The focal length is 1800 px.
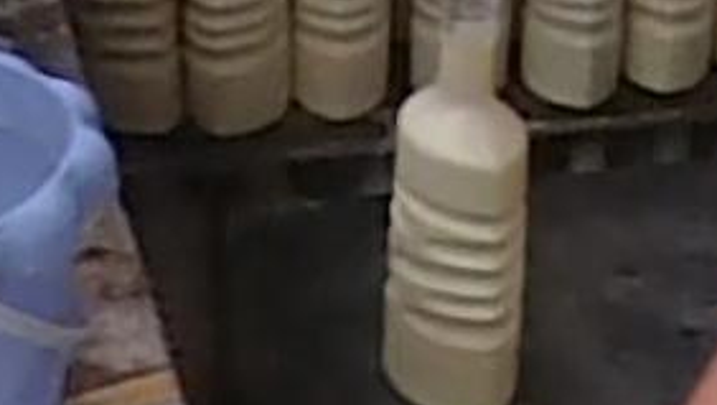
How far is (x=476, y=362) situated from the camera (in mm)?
1052

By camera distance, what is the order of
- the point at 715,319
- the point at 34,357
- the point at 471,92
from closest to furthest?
the point at 34,357 < the point at 471,92 < the point at 715,319

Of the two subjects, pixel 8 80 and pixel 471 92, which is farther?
pixel 471 92

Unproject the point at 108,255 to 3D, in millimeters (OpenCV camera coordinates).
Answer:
(-101, 22, 738)

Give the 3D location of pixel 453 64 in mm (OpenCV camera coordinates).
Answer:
(52, -75, 988)

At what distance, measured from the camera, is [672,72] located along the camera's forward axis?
4.982ft

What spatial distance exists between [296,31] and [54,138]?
88.0cm

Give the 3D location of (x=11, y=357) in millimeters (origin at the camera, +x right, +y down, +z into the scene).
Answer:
(-107, 48, 563)

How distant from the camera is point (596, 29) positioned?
1.476 meters

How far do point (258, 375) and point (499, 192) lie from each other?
36.1cm

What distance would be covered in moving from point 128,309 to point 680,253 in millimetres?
651

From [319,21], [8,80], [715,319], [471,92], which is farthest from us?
[319,21]

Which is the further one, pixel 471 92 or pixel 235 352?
pixel 235 352

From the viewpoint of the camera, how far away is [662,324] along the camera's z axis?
1187mm

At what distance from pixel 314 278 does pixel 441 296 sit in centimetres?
26.2

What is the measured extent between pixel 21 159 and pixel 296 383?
0.708 m

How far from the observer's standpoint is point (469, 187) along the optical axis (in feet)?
3.299

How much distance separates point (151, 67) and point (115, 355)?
0.772 meters

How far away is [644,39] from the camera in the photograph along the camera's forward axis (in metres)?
1.497

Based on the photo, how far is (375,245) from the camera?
1.277 metres

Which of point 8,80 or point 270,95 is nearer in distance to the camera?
point 8,80

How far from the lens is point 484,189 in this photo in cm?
100.8

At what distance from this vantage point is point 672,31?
150.5 cm
